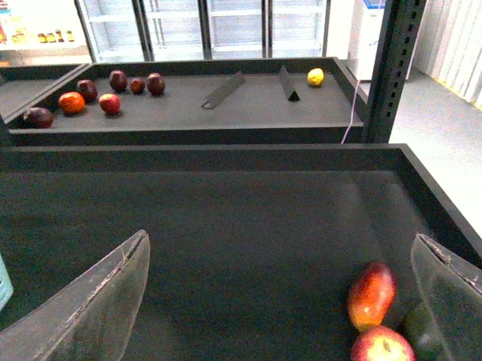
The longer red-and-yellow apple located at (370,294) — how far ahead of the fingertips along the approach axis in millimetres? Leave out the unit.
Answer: 243
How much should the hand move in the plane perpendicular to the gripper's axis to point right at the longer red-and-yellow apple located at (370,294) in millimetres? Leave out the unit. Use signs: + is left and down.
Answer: (-165, 325)
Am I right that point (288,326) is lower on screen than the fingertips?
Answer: yes
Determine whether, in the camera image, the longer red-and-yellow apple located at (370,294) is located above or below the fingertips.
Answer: below
